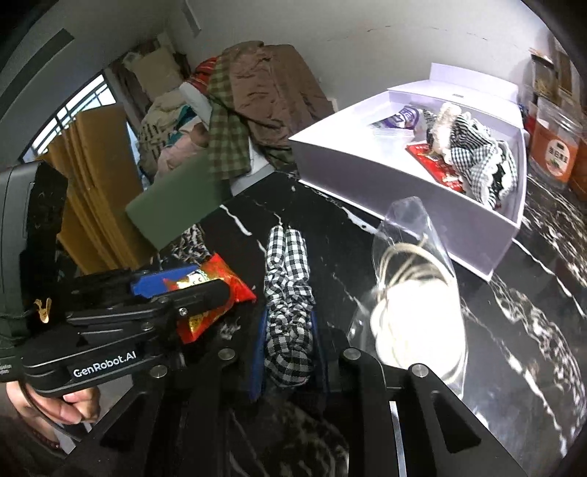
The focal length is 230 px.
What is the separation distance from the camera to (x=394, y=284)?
130mm

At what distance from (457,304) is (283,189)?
21.7cm

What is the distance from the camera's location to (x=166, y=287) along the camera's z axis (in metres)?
0.15

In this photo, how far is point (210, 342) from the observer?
0.16m

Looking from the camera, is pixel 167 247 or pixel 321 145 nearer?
pixel 321 145

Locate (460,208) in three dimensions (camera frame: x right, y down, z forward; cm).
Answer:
(11.1, -2.7, 11.4)

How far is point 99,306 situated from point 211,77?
2.436ft

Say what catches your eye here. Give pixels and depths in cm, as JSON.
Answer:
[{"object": "black-and-white checked scrunchie", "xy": [288, 290], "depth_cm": 11.8}, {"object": "packet", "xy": [240, 288], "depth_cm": 15.4}, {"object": "open white box", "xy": [367, 173], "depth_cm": 16.7}]

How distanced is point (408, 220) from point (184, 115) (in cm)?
183.8

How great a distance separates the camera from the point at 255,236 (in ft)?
0.73

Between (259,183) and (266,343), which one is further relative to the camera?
(259,183)

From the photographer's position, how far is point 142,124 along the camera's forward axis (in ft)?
4.66

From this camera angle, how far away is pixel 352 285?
0.16 meters

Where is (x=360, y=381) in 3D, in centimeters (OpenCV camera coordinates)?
(2.3, 4.3, 6.3)

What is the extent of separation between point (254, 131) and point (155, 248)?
785 mm

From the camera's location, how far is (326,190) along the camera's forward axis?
0.763ft

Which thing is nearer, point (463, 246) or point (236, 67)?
point (463, 246)

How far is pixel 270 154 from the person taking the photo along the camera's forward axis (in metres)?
0.72
